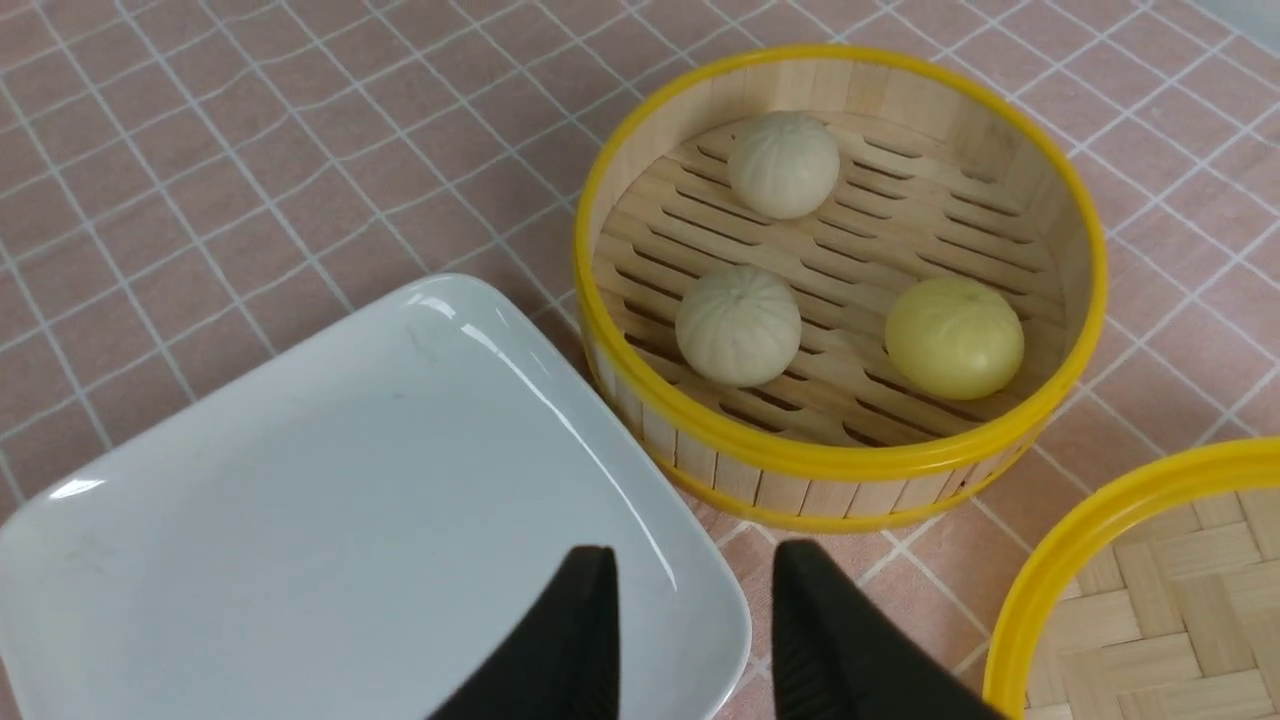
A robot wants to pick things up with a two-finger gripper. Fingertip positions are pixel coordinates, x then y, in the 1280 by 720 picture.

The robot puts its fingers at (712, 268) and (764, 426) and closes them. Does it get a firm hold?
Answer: Yes

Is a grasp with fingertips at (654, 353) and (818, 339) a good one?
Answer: Yes

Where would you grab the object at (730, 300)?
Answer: [[651, 332], [822, 356]]

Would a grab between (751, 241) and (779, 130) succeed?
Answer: Yes

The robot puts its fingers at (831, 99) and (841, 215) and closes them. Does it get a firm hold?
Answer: No

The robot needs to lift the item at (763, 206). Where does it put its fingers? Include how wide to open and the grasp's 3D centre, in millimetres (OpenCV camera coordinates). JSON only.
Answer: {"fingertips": [[706, 175], [855, 197]], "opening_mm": 72, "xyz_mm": [59, -92, 438]}

